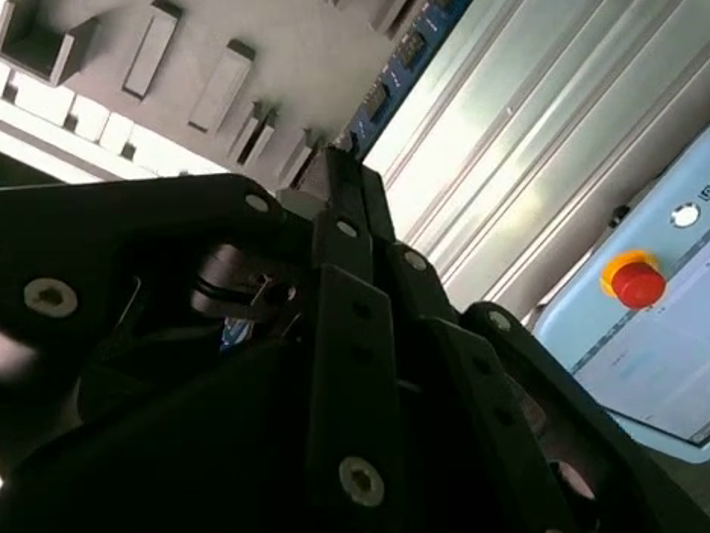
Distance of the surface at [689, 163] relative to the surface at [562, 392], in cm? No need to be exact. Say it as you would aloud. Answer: Thirty-one centimetres.
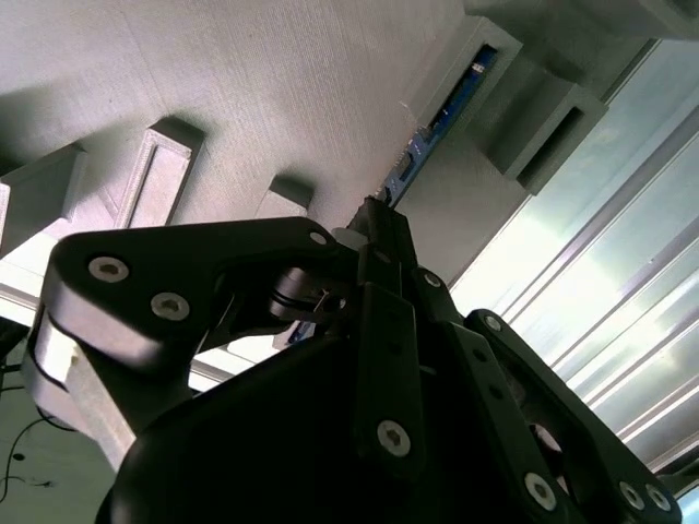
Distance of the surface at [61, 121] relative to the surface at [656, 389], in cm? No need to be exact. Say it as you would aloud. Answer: Thirty-two centimetres.
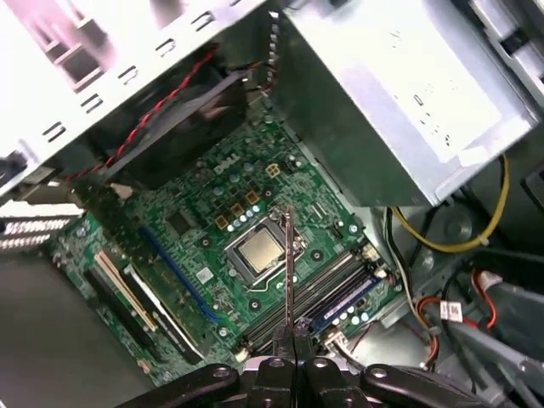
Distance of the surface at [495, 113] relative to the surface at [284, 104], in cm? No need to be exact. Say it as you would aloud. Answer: Seventeen centimetres.
